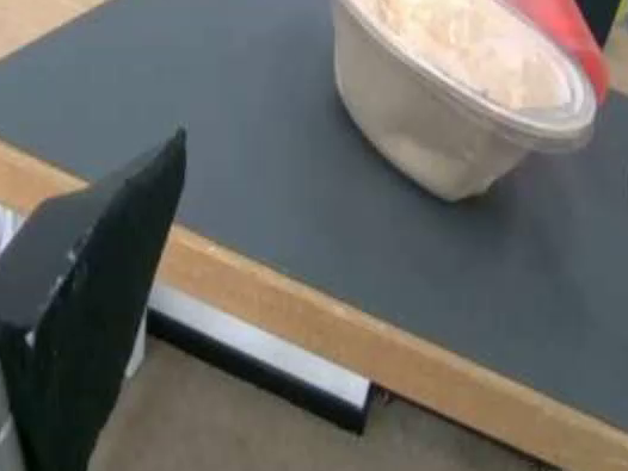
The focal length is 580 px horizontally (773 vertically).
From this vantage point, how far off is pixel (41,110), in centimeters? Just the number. 28.3
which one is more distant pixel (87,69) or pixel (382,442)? pixel (382,442)
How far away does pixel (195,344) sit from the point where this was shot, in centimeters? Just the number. 122.9
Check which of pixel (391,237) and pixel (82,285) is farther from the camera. pixel (391,237)
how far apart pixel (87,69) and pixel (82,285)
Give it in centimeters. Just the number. 24.7
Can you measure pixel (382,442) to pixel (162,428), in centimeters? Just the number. 42.8
